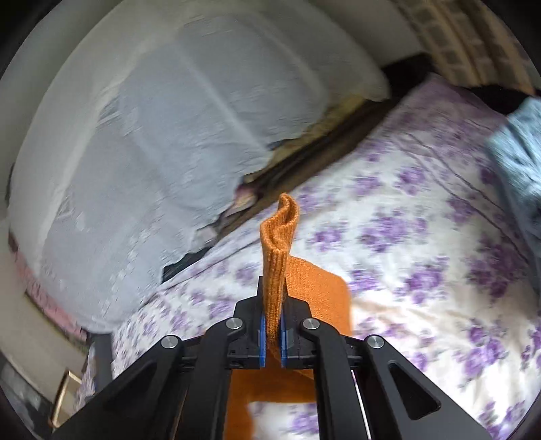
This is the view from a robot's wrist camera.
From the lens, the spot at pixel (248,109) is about 453 mm away.
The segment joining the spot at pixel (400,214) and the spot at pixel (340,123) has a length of 375 mm.
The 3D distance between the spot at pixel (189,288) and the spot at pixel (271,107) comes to 488 mm.
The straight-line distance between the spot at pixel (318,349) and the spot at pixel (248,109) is 523 mm.
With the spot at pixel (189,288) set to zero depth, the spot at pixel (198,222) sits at 146 mm.
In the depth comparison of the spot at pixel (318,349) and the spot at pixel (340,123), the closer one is the spot at pixel (318,349).
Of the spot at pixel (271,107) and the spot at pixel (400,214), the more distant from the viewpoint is the spot at pixel (271,107).
